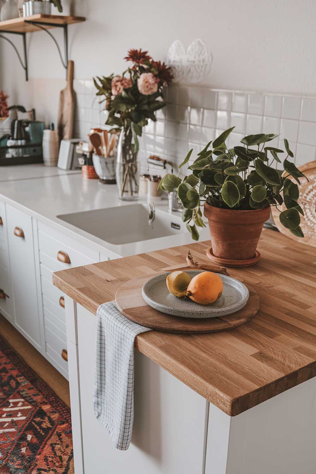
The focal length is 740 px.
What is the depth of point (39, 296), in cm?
288.4
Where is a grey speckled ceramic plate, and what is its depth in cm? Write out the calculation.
Pixel: (189, 306)
Endpoints: (142, 295), (246, 300)
Span in the image = √((246 - 142)² + (300 - 295)²) = 104 px
Real span ≈ 24.7 cm
Distance from the camera = focal length · real span / span in the image = 740 · 24.7 / 104 = 175.8 cm
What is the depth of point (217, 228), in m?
2.02
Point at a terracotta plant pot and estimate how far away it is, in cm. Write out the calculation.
Pixel: (235, 231)
Endpoints: (210, 234), (262, 228)
Span in the image = √((262 - 210)² + (234 - 228)²) = 52 px
Real span ≈ 13.9 cm
Distance from the camera = focal length · real span / span in the image = 740 · 13.9 / 52 = 197.8 cm
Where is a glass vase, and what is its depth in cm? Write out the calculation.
Pixel: (127, 167)
Endpoints: (126, 129), (129, 200)
Span in the image = √((129 - 126)² + (200 - 129)²) = 71 px
Real span ≈ 27.8 cm
Distance from the camera = focal length · real span / span in the image = 740 · 27.8 / 71 = 289.7 cm
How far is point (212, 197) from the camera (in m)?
2.02
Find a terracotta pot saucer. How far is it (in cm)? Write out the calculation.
Pixel: (233, 262)
Endpoints: (208, 257), (257, 261)
Span in the image = √((257 - 208)² + (261 - 257)²) = 49 px
Real span ≈ 13.4 cm
Distance from the camera = focal length · real span / span in the image = 740 · 13.4 / 49 = 202.4 cm
